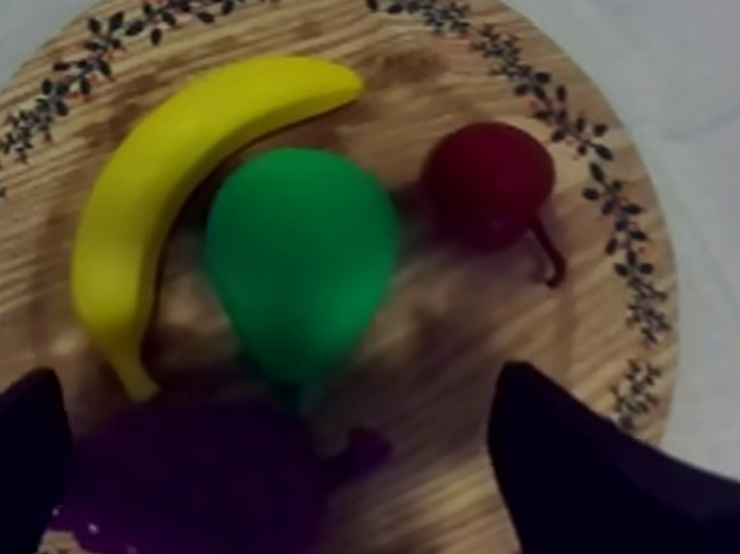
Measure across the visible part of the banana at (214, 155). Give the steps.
Physical size ≈ 12.2 cm
Endpoints: (92, 336), (281, 58)
Apparent size = √((281 − 92)² + (336 − 58)²) = 336 px
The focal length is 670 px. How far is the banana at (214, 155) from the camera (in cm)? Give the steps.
Depth = focal length × physical size / apparent size = 670 × 12.2 / 336 = 24.3 cm
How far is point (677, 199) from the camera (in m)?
0.264
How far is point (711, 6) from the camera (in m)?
0.283
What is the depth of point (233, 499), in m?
0.195
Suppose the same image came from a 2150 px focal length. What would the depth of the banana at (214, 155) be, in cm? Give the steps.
Depth = focal length × physical size / apparent size = 2150 × 12.2 / 336 = 78.1 cm
